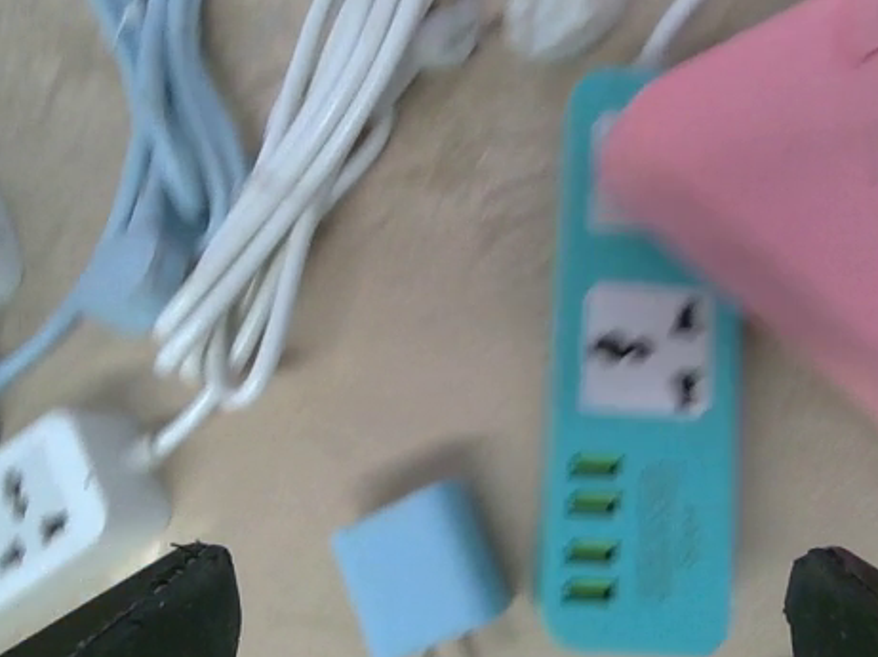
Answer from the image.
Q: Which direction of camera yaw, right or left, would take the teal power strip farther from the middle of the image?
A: Left
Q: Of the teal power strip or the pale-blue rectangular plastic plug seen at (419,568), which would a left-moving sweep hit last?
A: The pale-blue rectangular plastic plug
